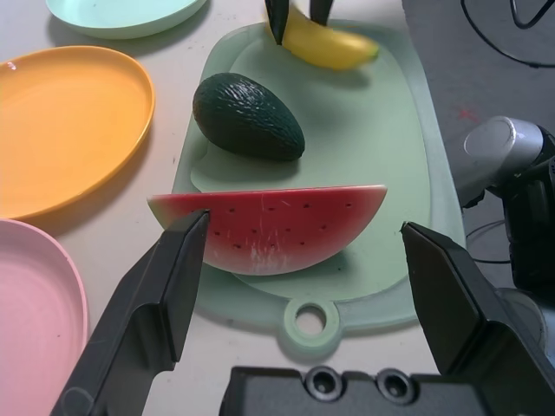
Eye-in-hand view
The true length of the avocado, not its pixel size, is 3 in.
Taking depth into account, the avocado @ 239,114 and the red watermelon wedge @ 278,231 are 3 in apart.
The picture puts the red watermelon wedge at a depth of 7 in.
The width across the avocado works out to 2 in.
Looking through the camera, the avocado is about 9 in away.
